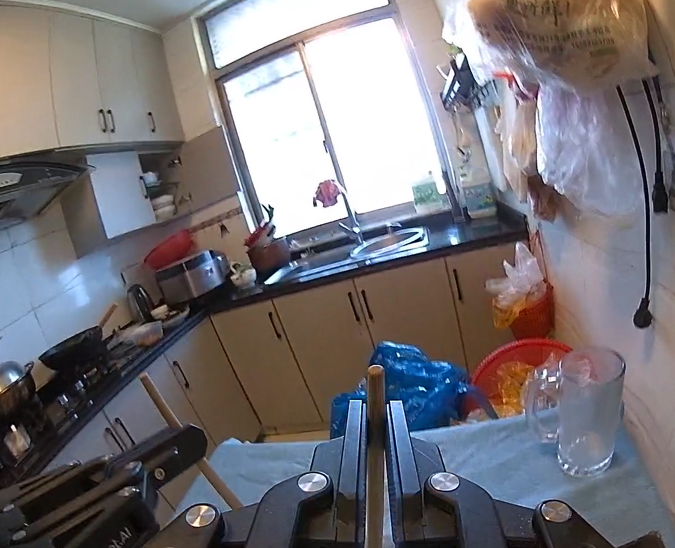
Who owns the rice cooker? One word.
Unknown
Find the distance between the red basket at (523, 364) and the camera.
about 81.7 cm
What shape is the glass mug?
The glass mug is roughly cylindrical with a handle on its side.
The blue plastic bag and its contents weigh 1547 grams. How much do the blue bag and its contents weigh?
The blue bag and its contents weigh 1547 grams.
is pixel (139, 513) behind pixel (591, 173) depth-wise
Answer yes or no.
no
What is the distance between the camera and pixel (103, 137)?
about 133.2 cm
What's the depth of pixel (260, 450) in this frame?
about 58.7 cm
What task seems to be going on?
Stirring in a glass mug with sticks, possibly
